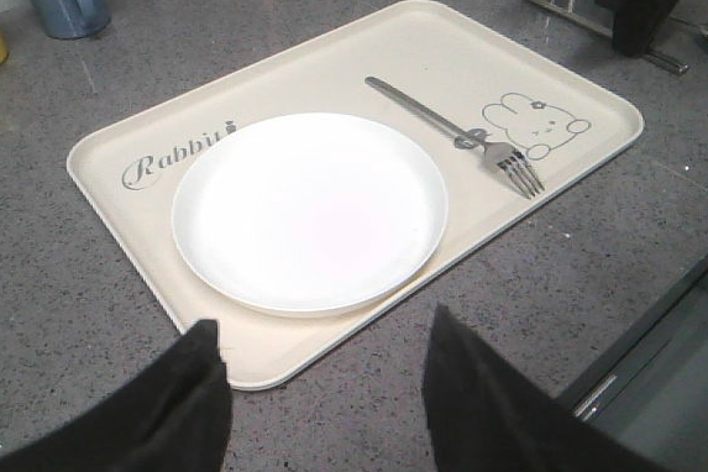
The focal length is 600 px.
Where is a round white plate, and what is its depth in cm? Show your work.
Location: (310, 213)
Edge pixels: (173, 214), (446, 214)
Size in the image = 446 - 173 = 273 px
True size ≈ 17.9 cm
Distance from the camera = focal length · true size / size in the image = 600 · 17.9 / 273 = 39.3 cm
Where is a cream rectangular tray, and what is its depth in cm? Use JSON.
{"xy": [483, 80], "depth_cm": 51.3}
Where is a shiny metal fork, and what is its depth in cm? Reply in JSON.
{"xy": [499, 155], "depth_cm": 43.1}
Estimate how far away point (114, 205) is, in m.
0.432
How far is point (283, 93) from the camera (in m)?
0.514
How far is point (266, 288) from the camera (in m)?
0.372
